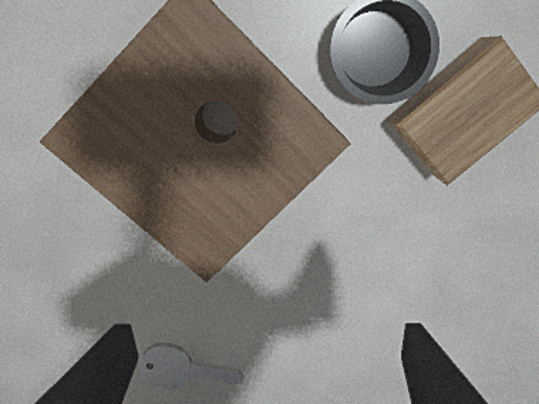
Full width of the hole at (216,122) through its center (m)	0.018
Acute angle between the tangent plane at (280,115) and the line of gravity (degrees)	90
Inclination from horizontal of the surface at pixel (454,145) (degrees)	0
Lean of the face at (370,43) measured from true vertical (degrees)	90
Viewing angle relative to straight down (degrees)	19
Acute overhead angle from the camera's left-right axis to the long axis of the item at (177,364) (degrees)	12
